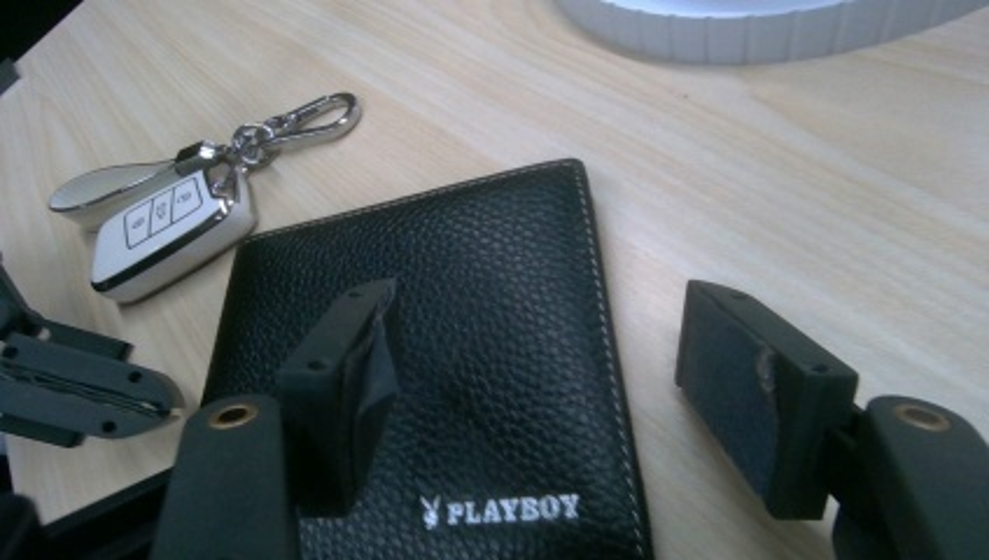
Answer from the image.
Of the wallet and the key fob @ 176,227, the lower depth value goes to the wallet.
